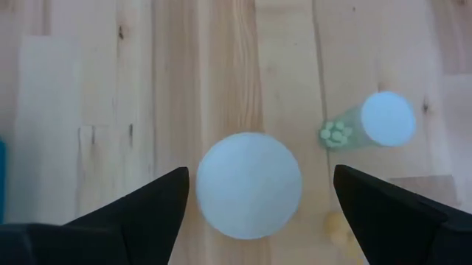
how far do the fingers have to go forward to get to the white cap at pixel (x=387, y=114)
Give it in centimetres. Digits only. 1.4
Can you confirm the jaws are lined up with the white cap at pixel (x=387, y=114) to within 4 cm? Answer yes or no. No
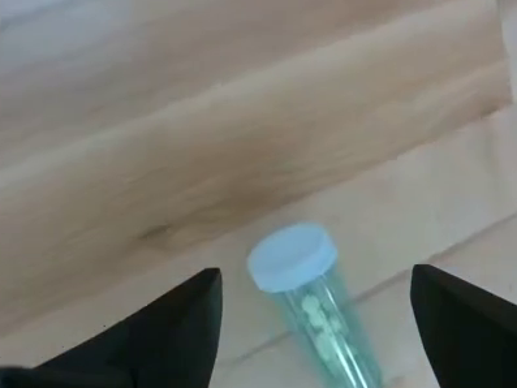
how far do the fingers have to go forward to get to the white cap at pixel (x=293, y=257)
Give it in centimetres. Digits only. 3.6
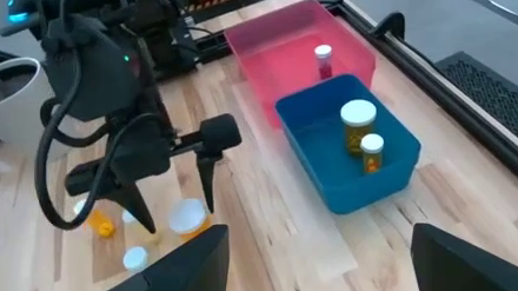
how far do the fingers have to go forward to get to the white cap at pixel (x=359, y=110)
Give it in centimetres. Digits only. 40.1
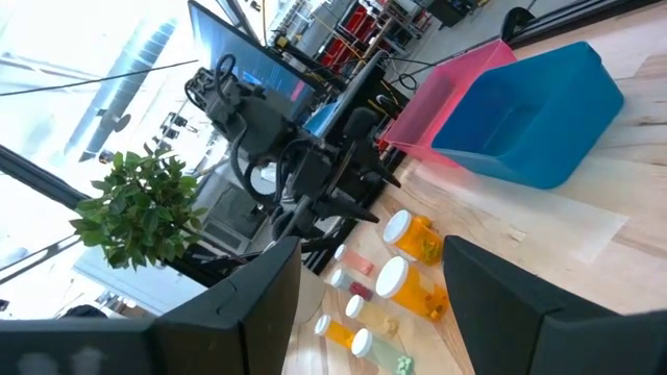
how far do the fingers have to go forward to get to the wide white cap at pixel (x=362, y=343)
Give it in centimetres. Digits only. 18.1
